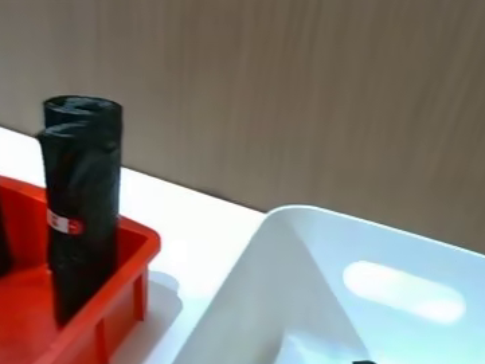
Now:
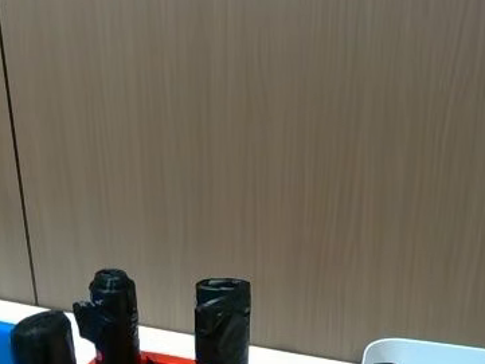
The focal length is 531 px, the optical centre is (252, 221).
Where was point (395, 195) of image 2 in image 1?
[362, 13]
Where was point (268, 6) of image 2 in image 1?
out of view
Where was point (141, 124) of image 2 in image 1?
out of view
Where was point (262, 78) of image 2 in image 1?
out of view
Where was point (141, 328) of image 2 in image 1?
hidden
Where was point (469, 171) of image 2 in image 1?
out of view
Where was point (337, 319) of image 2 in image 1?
[273, 166]
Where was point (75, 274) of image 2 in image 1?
out of view
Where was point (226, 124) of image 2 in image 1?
out of view
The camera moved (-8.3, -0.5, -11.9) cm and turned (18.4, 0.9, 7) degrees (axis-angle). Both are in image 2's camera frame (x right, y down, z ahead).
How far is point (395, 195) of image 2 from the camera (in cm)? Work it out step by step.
Same point in image 1: (362, 13)
Lens distortion: small
Without the rotation = (362, 13) rotated by (-18.4, -0.9, -7) degrees = (332, 183)
Shift in x = 332 - 395 = -63 px
Pixels from centre = 332 - 252 = 80 px
Depth = (focal length * move right - pixels from centre * move ahead) / shift = (531 * (-8.3) - 80 * (-11.9)) / (-63) = (-4407.3 - (-952)) / (-63) = -3455.3 / (-63) = 54.8 cm
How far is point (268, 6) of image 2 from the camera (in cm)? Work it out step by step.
Same point in image 1: out of view, so can't triangulate
Depth by eye ≈ 53.5 cm
